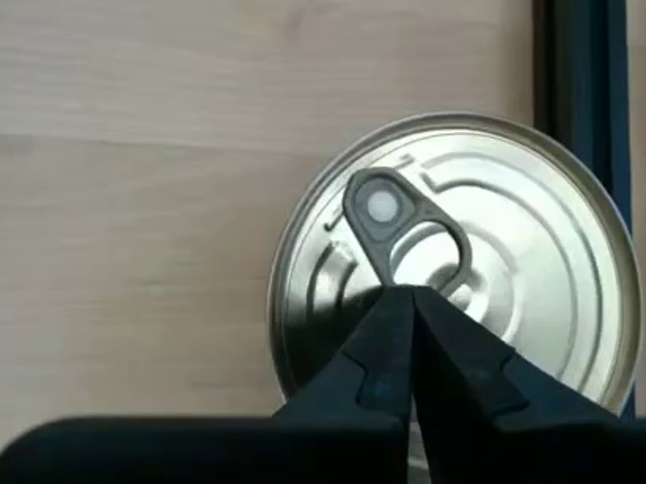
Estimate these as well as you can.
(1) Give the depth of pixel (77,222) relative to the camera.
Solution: The depth is 14.3 centimeters.
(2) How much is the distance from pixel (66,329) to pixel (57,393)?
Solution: That's roughly 1.7 centimeters.
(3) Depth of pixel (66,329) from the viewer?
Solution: It's roughly 14.2 centimeters from the lens.
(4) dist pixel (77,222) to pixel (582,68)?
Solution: Estimated: 15.1 centimeters.
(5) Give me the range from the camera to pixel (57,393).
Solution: Estimated at 14.1 centimeters.
